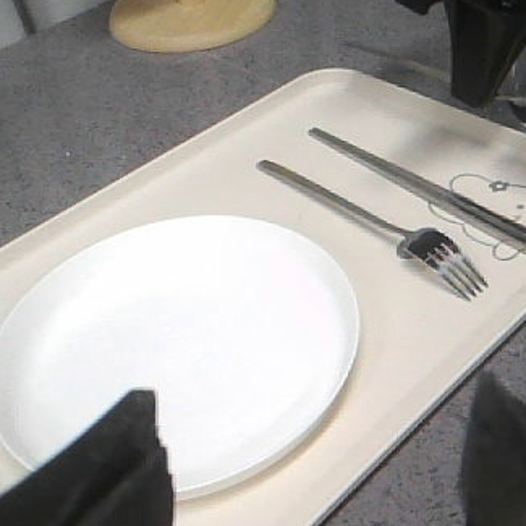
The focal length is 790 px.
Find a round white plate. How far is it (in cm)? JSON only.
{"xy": [219, 313], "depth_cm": 42.6}
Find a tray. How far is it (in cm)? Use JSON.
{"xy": [424, 337], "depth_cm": 40.0}
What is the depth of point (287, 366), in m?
0.392
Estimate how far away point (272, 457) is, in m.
0.343
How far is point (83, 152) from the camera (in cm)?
57.3
